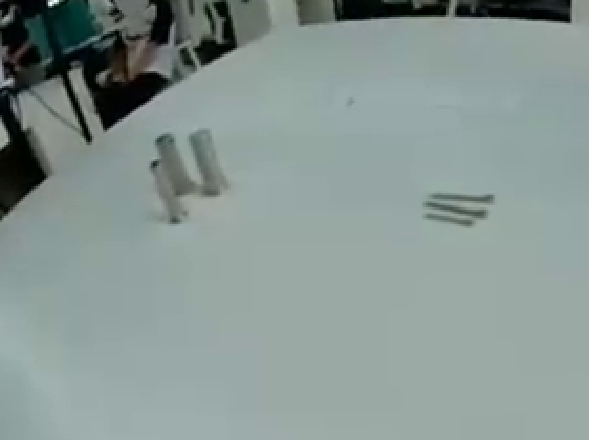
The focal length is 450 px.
### Say the depth of the spot at pixel x=229, y=279. Answer in meters.
0.332 m

### From the camera, how far is the spot at pixel x=342, y=277? Answer in meters.
0.303 m

### In terms of distance from the camera, does the spot at pixel x=365, y=346 exceed the spot at pixel x=145, y=149?
no

### What is the distance between the camera and the spot at pixel x=288, y=273? Answer in meters.
0.320 m

### Estimate the distance between the camera and the spot at pixel x=80, y=434. Answer in meters.
0.244 m

